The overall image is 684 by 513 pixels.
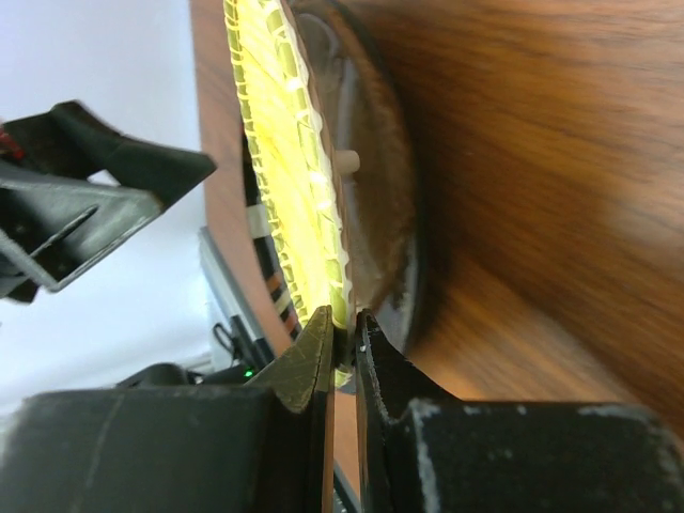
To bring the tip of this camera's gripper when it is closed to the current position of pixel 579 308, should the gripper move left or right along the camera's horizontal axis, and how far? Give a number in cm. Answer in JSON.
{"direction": "right", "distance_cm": 7.7}

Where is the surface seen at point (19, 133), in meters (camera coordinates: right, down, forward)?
(-0.212, -0.083, 0.266)

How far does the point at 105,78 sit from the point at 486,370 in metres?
0.550

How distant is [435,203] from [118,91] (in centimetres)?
50.1

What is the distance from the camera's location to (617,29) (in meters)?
0.111

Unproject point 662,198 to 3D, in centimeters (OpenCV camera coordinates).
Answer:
(8.3, -1.7, 11.0)

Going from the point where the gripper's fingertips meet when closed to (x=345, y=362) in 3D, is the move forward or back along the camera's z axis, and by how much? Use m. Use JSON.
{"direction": "back", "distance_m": 0.023}

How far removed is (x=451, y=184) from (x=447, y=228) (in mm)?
19

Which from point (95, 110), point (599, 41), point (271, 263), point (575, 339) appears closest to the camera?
point (599, 41)

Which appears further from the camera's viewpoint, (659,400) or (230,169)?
(230,169)

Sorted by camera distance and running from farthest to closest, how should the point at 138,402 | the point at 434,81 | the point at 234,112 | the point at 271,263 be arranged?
the point at 234,112 → the point at 271,263 → the point at 434,81 → the point at 138,402

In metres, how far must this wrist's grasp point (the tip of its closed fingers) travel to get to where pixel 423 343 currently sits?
0.081

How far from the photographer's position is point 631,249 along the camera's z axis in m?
0.120

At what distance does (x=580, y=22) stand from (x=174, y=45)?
529mm

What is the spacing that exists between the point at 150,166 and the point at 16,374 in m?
0.587

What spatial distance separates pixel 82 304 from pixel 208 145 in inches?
13.51

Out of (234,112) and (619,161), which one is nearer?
(619,161)

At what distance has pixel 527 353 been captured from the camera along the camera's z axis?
0.160m

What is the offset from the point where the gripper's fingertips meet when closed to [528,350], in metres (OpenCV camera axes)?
(0.069, 0.015, 0.009)

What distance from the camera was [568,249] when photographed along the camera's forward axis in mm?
137

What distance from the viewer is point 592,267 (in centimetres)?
13.1

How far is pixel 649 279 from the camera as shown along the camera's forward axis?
0.117 m

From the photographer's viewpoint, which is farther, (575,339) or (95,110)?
(95,110)

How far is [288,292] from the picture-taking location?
32.2 centimetres

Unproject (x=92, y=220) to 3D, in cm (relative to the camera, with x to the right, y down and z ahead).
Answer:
(-14.5, -2.4, 23.4)

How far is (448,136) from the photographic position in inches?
6.77

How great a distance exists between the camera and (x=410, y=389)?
3.4cm
